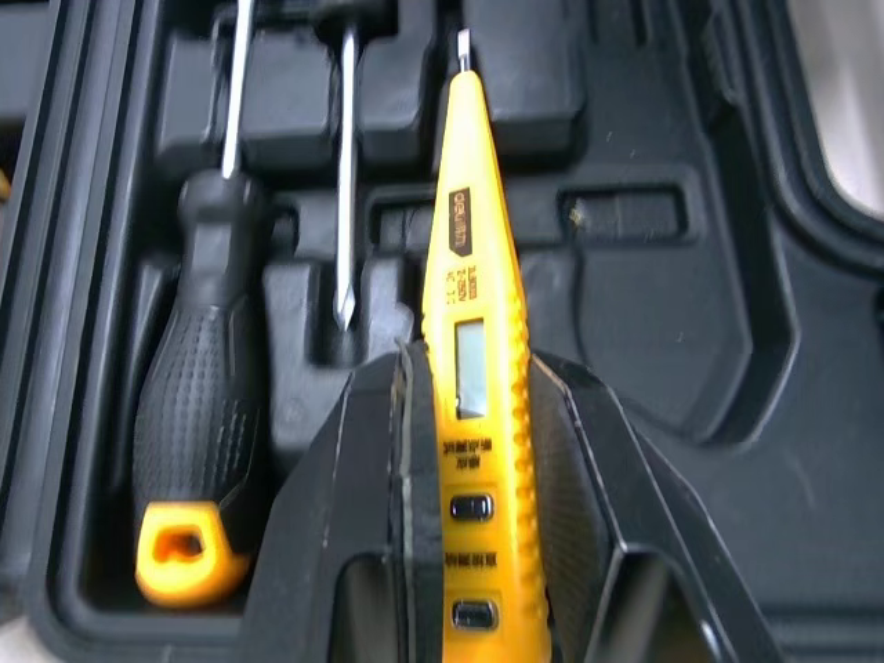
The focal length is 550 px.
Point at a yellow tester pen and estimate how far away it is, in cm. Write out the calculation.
Location: (475, 305)
Edge pixels: (425, 350), (527, 344)
Size in pixels = sqrt((527 - 425)^2 + (350 - 344)^2) = 102 px
True size: about 1.9 cm
Distance = focal length * true size / size in pixels = 550 * 1.9 / 102 = 10.2 cm
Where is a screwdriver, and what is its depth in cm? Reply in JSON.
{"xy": [199, 413], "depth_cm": 11.6}
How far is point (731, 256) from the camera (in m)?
0.13
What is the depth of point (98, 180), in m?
0.14
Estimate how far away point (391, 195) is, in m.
0.14
